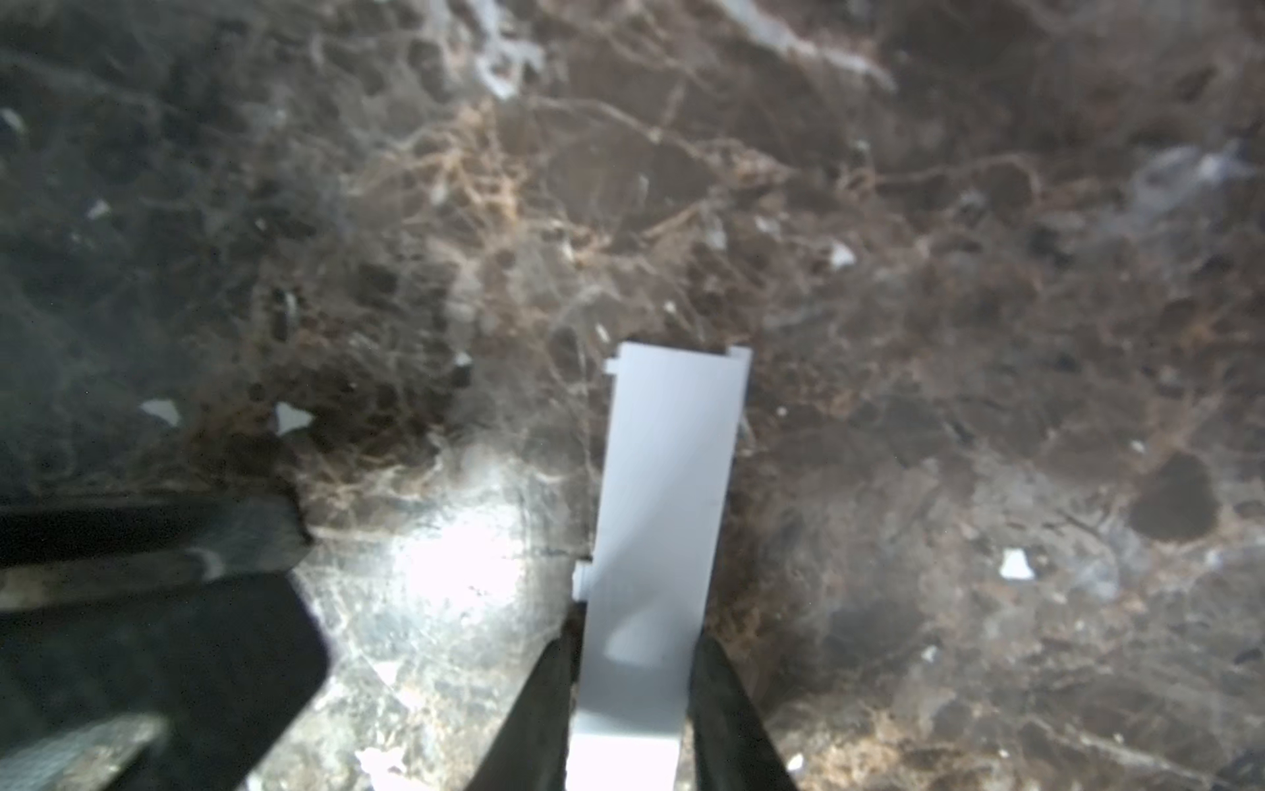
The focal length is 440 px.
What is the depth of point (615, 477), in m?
0.088
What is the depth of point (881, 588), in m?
0.091
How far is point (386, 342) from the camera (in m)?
0.087
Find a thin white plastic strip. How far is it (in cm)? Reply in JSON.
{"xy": [678, 391], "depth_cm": 8.5}
